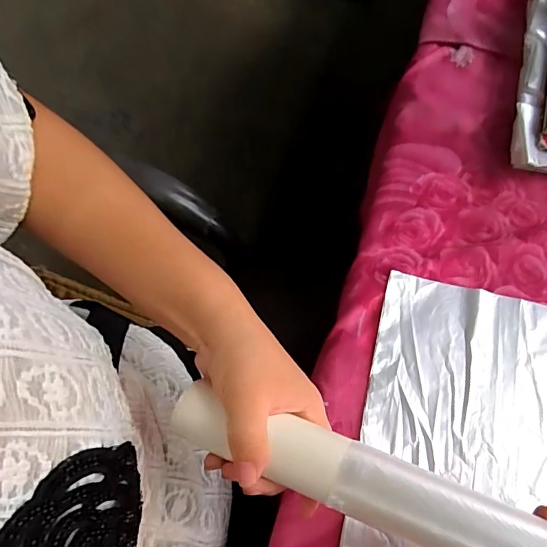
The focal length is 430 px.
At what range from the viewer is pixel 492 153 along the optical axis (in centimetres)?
40.8

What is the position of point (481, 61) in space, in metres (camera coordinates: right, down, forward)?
(0.231, -0.226, 0.472)

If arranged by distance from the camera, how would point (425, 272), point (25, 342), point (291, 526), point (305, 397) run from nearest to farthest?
point (25, 342), point (305, 397), point (291, 526), point (425, 272)

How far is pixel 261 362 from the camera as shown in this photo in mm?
246

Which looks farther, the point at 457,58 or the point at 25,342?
the point at 457,58

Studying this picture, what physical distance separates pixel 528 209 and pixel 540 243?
4.2cm

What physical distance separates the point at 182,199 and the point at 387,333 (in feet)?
0.725

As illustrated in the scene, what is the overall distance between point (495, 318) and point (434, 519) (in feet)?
0.646

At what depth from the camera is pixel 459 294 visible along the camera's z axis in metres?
0.350

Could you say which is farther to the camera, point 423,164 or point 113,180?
point 423,164

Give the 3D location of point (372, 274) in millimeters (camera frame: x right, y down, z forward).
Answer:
(91, 2, 375)

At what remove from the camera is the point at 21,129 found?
279 millimetres

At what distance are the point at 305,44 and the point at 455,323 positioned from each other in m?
1.301

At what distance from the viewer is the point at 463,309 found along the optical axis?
34.3 cm

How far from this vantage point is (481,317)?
0.338 metres

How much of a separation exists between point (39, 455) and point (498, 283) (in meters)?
0.343

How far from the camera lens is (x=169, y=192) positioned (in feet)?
1.379

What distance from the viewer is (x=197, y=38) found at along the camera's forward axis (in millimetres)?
1730

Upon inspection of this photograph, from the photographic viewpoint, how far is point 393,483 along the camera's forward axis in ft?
0.689

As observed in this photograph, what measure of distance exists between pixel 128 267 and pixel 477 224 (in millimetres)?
294

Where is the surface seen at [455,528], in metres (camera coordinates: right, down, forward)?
(0.095, 0.133, 0.192)

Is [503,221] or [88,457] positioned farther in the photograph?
[503,221]

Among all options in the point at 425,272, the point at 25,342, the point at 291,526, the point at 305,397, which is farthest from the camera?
the point at 425,272
